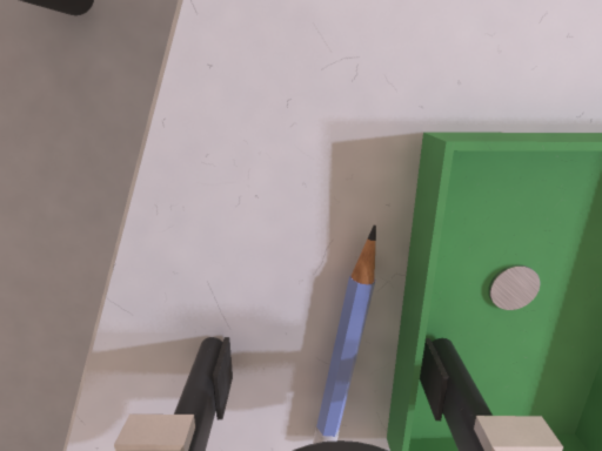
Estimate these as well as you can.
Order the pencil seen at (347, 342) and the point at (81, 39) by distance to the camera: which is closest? I'd say the pencil seen at (347, 342).
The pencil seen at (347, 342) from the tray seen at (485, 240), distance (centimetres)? It comes to 6.9 cm.
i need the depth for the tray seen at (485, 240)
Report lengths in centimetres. 15.4 cm.
